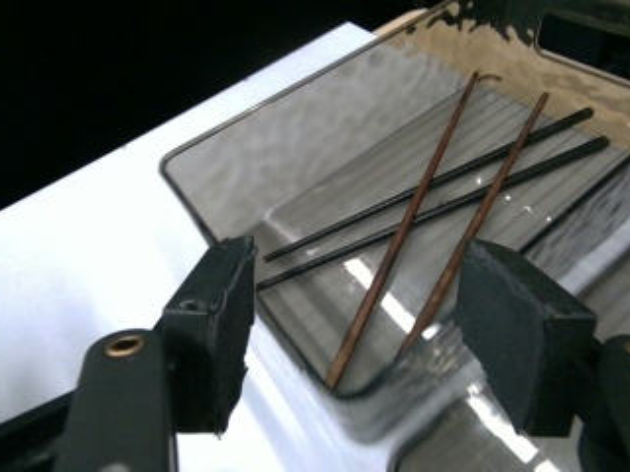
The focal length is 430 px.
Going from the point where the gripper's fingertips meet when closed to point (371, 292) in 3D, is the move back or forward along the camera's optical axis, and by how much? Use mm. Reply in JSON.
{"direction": "forward", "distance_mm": 117}

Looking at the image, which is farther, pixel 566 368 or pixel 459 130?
pixel 459 130

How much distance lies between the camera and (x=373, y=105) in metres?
0.29

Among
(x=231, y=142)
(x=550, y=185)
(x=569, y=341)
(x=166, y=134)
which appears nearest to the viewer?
(x=569, y=341)

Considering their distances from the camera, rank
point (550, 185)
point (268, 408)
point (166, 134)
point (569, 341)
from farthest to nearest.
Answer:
point (166, 134)
point (550, 185)
point (268, 408)
point (569, 341)

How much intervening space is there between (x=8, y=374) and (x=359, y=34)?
38.6 cm

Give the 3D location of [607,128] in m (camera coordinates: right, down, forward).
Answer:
(0.189, -0.069, 0.274)

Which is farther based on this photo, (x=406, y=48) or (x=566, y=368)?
(x=406, y=48)

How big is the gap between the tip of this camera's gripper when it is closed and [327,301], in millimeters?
129

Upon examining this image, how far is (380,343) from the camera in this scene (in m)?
0.22

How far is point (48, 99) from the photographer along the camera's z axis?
1.567 feet

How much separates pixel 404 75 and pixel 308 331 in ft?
0.59

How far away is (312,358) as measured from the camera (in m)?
0.22

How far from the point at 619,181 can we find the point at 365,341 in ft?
0.43

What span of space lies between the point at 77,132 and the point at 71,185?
8.05 inches

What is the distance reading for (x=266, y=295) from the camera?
0.25 metres

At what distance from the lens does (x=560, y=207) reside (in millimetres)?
247

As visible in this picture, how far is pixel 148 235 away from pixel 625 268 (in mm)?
286

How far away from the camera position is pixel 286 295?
0.24 m

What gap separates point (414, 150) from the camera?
29.9 centimetres

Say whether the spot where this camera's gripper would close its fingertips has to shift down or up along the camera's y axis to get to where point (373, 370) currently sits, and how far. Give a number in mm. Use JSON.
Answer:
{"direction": "down", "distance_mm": 60}

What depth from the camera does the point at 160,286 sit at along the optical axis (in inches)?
10.55

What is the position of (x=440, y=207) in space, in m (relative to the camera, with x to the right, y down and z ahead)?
(0.076, -0.017, 0.259)

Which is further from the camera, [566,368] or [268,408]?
[268,408]

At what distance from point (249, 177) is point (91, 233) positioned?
13.5 cm

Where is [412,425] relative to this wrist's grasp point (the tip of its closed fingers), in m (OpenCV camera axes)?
(0.035, 0.079, 0.079)

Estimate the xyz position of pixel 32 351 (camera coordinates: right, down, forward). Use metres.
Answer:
(-0.170, 0.069, 0.255)
